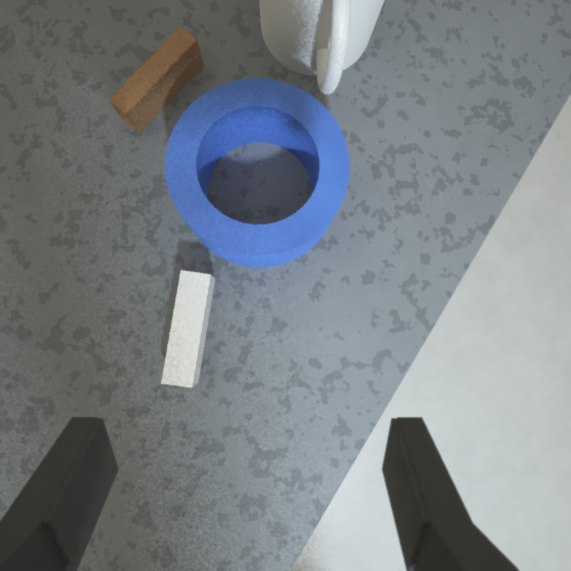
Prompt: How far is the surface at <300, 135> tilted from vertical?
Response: ~0 degrees

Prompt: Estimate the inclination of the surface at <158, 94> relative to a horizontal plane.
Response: ~90 degrees

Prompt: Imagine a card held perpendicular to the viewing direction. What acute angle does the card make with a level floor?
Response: ~7 degrees

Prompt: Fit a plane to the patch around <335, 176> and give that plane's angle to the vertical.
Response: ~90 degrees

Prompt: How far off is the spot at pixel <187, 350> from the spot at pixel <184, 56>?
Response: ~201 mm

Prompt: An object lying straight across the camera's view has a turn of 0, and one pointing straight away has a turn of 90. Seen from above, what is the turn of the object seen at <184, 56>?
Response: ~50 degrees

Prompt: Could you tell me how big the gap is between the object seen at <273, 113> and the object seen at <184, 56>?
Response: ~39 mm

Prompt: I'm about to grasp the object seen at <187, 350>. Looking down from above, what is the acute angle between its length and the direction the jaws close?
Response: ~82 degrees

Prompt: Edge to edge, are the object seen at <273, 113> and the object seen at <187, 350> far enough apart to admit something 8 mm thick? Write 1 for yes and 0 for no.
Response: 1

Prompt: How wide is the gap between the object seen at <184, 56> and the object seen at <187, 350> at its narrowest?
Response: ~111 mm

